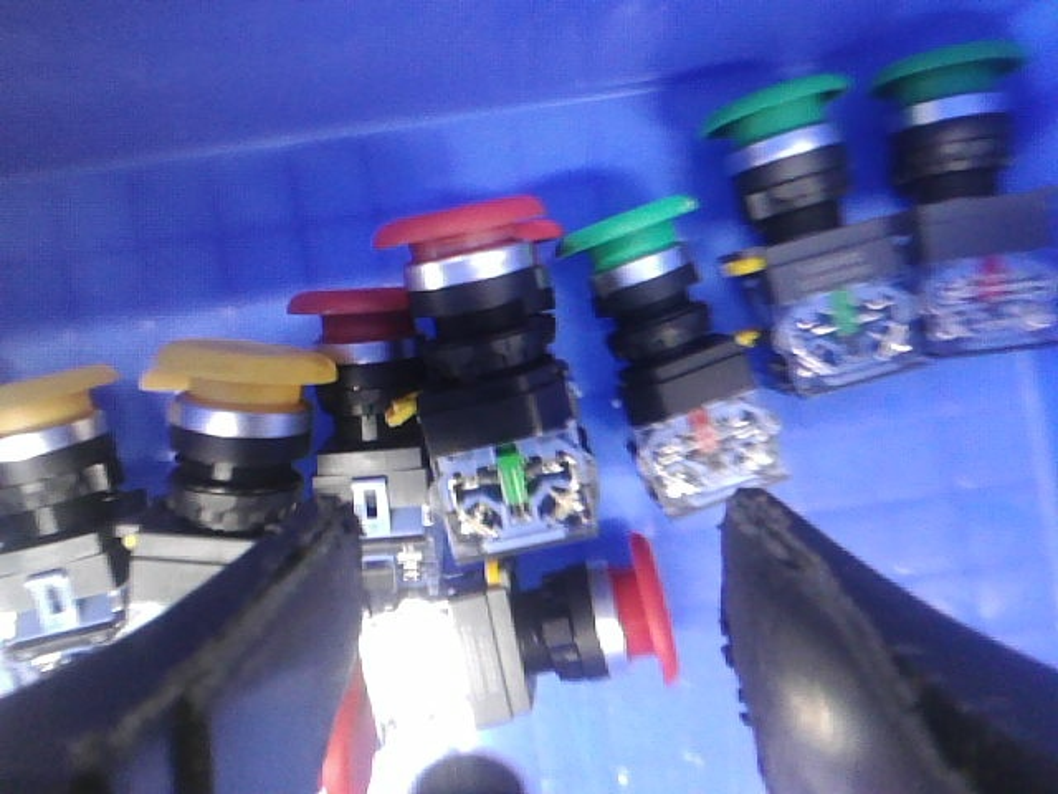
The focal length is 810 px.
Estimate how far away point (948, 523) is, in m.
0.232
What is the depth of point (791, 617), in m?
0.091
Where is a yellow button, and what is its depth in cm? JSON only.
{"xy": [50, 401], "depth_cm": 19.2}
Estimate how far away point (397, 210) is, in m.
0.230
